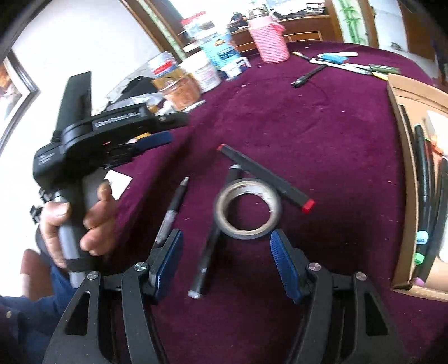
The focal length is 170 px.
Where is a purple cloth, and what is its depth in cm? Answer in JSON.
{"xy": [327, 135], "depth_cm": 17.4}
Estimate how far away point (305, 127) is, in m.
0.196
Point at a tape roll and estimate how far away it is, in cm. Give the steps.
Position in the image: (246, 186)
Edges: (213, 209), (281, 209)
Span in the image = 281 - 213 = 68 px
True span: about 6.2 cm
Distance from the camera = focal length * true span / span in the image = 170 * 6.2 / 68 = 15.5 cm
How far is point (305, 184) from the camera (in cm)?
15.7
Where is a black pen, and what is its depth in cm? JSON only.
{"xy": [165, 228], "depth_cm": 20.0}
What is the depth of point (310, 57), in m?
0.311
